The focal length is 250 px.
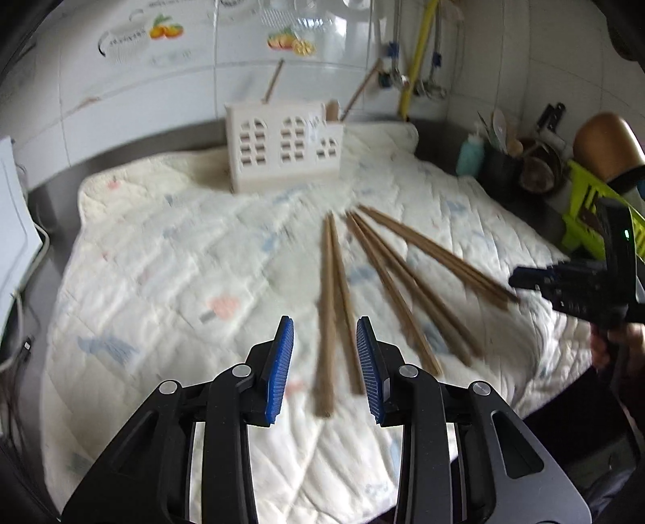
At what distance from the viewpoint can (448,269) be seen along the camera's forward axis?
0.845ft

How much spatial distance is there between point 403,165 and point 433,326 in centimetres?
45.0

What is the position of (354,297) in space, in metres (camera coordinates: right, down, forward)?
(0.026, 0.033, 0.222)

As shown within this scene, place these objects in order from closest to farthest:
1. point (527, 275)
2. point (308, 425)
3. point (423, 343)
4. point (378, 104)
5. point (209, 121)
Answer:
point (308, 425) → point (423, 343) → point (527, 275) → point (209, 121) → point (378, 104)

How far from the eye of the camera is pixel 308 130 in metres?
0.35

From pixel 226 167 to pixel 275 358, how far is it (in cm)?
42.4

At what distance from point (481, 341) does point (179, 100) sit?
1.844 feet

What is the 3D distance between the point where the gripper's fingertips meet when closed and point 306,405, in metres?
0.06

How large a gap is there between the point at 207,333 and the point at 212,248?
0.11m

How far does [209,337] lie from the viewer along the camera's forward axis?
17.6 centimetres

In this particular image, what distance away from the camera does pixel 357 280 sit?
23.8 centimetres

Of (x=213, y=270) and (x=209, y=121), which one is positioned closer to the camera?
(x=213, y=270)

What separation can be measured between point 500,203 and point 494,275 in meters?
0.31

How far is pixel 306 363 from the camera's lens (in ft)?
0.55

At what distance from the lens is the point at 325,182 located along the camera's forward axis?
0.42 m

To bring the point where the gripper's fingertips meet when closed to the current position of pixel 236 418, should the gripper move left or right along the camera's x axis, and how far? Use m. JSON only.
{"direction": "left", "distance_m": 0.023}

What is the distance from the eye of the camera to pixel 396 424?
0.06m

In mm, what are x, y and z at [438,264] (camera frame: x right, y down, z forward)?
(129, 4, 263)

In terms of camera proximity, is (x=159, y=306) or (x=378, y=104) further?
(x=378, y=104)

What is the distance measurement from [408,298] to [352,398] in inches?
4.39

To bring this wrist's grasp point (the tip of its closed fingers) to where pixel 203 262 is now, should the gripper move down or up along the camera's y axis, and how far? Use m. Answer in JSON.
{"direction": "up", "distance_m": 0.033}

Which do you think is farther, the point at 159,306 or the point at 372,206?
the point at 372,206

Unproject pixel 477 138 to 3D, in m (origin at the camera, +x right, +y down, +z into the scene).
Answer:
(0.388, -0.311, 0.492)

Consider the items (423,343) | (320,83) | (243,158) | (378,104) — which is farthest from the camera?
(378,104)

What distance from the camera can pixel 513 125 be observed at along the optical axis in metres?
0.45

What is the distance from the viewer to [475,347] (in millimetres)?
178

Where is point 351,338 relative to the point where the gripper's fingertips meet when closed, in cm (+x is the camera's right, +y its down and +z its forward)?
(2.1, 2.6, 5.5)
